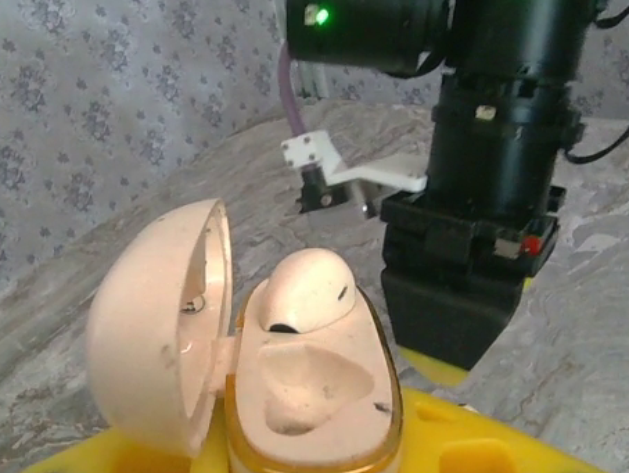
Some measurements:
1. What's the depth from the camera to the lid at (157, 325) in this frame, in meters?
0.060m.
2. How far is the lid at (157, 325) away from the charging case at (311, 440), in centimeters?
2.1cm.
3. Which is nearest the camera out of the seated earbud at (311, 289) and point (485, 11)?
The seated earbud at (311, 289).
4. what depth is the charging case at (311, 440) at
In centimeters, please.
6.1cm.
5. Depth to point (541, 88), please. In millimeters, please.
221mm.
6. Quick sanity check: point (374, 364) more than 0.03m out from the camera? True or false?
True.
